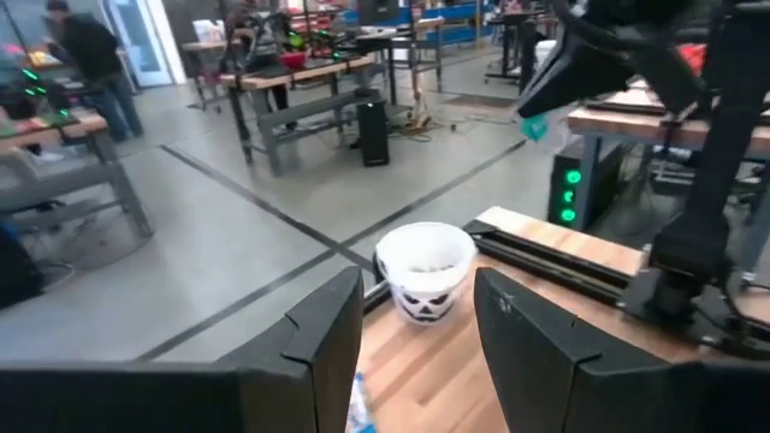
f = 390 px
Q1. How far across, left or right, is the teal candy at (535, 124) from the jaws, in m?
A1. right: 0.116 meters

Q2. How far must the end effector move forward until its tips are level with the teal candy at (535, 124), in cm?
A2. 24.5 centimeters

